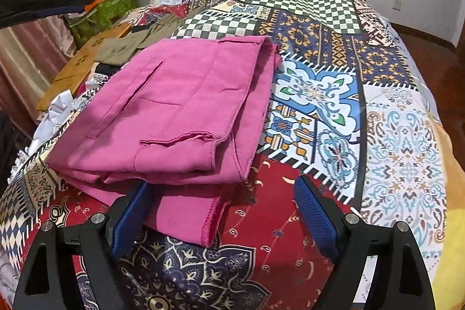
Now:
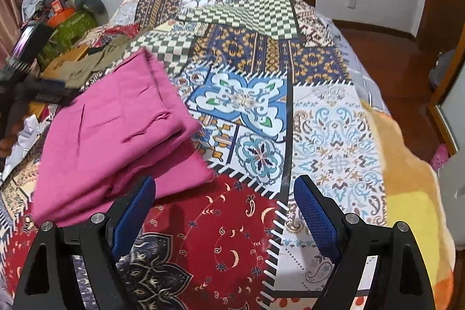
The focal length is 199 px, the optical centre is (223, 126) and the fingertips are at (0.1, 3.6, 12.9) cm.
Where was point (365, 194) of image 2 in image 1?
[431, 206]
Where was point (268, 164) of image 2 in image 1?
[343, 166]
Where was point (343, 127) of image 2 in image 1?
[412, 134]
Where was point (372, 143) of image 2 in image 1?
[437, 154]
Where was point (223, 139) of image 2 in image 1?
[304, 135]
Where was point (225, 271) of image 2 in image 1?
[301, 284]
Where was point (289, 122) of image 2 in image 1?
[362, 122]
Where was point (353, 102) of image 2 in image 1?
[420, 109]
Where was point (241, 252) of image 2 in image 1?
[316, 263]
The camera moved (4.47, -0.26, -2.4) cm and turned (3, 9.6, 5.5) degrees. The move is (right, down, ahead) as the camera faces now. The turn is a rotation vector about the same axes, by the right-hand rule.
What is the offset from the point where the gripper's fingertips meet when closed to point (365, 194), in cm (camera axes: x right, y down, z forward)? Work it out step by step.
Match in image 1: (431, 206)
Lens distortion: too large to triangulate
Estimated depth ≈ 14.0 cm
Right of the camera ≈ 13.1 cm
Down from the camera ≈ 6.2 cm
From the fingertips = (right, down, depth) - fingertips = (13.1, 6.2, 14.0) - (0.1, 3.6, 12.9) = (13.0, 2.6, 1.1) cm
Between the fingers? no
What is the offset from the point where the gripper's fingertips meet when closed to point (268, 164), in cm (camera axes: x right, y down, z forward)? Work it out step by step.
Match in image 1: (343, 166)
Lens distortion: too large to triangulate
Estimated depth ≈ 20.6 cm
Right of the camera ≈ 4.8 cm
Down from the camera ≈ 4.0 cm
From the fingertips = (right, down, depth) - fingertips = (4.8, 4.0, 20.6) - (0.1, 3.6, 12.9) = (4.7, 0.4, 7.7) cm
Between the fingers? no
